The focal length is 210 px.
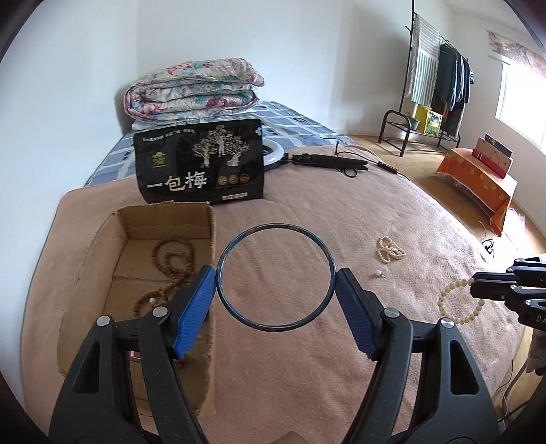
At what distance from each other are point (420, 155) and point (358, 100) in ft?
2.895

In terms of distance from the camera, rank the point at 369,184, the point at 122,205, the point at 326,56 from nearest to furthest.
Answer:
the point at 122,205 < the point at 369,184 < the point at 326,56

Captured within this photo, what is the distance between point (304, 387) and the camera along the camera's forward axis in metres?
0.159

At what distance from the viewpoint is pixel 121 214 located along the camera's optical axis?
0.265m

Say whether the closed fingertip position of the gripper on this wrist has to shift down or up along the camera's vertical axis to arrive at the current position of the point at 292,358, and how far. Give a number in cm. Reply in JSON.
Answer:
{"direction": "down", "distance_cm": 11.7}

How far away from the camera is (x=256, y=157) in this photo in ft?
1.198

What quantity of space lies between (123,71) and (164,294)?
1237mm

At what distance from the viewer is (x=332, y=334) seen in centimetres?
20.7

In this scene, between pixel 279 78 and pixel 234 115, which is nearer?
pixel 234 115

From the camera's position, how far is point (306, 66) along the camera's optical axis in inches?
54.79

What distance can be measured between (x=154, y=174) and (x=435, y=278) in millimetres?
514

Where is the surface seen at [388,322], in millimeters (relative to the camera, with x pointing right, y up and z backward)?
(45, -42, -66)

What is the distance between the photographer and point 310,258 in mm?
299

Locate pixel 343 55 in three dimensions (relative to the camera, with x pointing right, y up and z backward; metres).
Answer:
(0.622, 1.415, -1.398)

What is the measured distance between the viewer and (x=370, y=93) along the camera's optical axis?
1.707 m

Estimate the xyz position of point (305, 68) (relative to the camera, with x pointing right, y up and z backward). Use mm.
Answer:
(257, 1194, -1405)

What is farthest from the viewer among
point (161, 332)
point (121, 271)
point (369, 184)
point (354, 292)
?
point (369, 184)

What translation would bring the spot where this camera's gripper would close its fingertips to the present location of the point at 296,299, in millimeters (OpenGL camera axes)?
(28, -68, -113)

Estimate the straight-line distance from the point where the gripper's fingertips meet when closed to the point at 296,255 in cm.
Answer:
17.6

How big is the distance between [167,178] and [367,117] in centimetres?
217.8

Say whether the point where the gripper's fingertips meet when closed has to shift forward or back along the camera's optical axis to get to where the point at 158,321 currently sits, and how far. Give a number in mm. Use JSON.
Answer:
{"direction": "back", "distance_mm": 65}

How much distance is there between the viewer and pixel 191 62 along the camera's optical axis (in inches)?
31.89

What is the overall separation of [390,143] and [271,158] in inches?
70.48

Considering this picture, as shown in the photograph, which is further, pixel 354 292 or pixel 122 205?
pixel 122 205

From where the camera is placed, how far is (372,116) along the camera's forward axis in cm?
189.7

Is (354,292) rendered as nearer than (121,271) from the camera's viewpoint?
Yes

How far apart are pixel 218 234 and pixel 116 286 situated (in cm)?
18.1
